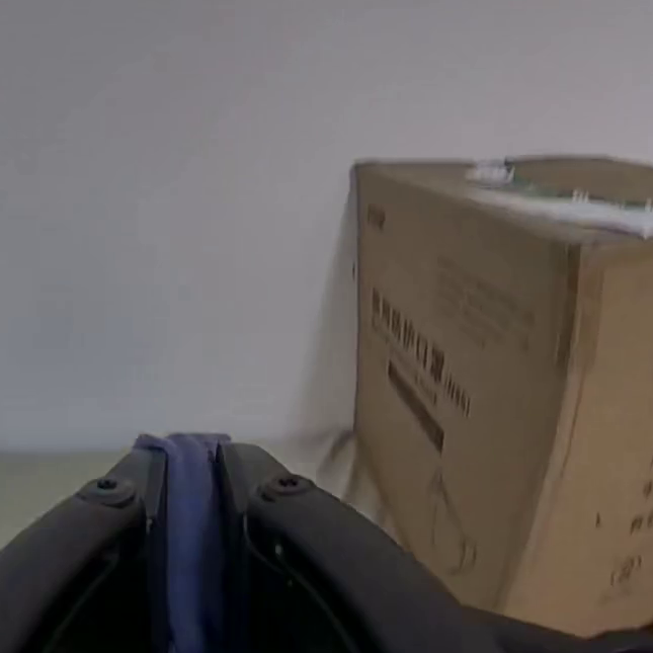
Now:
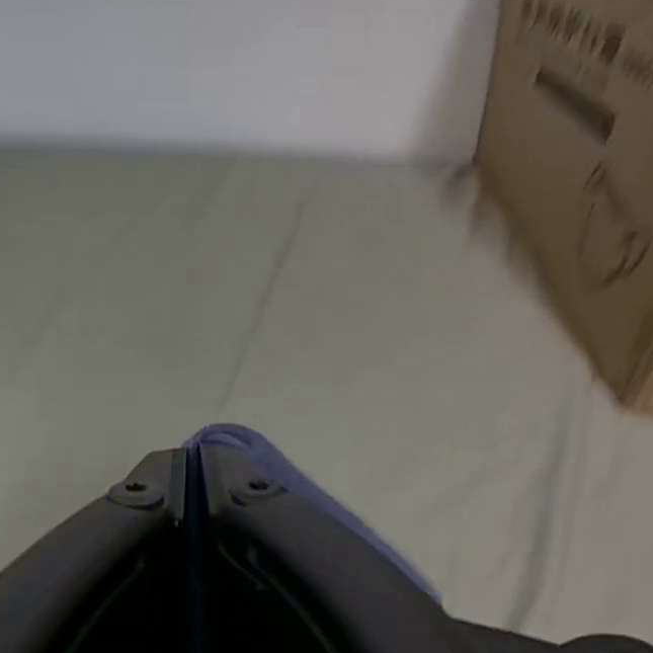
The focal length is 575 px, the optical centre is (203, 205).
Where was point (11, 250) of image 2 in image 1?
out of view
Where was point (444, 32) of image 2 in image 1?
[307, 324]
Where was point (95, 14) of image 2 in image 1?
out of view
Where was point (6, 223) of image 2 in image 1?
out of view
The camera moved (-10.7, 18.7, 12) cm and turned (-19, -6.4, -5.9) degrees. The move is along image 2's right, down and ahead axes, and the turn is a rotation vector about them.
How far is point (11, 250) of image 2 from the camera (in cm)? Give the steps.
In image 1: out of view, so can't triangulate
Depth by eye ≈ 67.9 cm
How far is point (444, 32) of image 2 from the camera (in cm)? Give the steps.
In image 1: (307, 324)
Lens distortion: too large to triangulate
Depth by eye ≈ 86.6 cm
